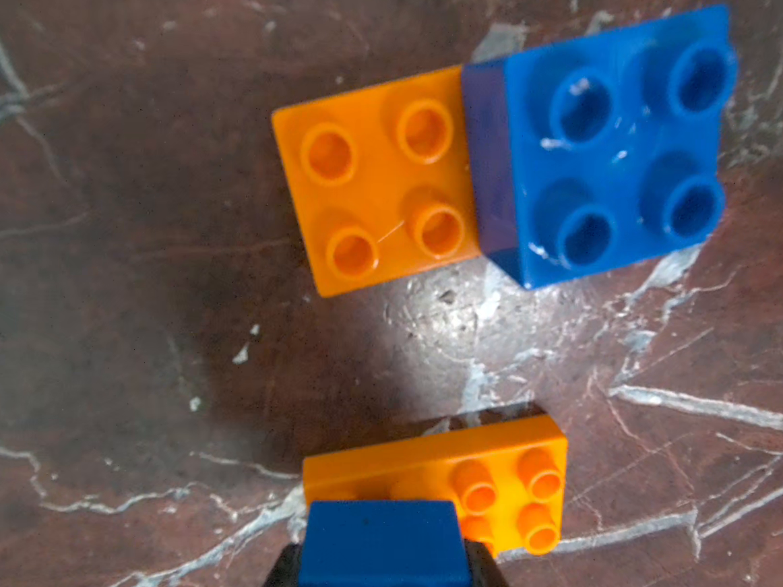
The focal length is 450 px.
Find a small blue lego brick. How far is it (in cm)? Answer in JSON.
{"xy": [591, 116], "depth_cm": 6.0}
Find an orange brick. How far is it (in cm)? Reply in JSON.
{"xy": [376, 144], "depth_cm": 7.7}
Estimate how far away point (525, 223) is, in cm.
6.7
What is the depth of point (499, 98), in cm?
6.2
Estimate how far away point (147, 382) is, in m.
0.097
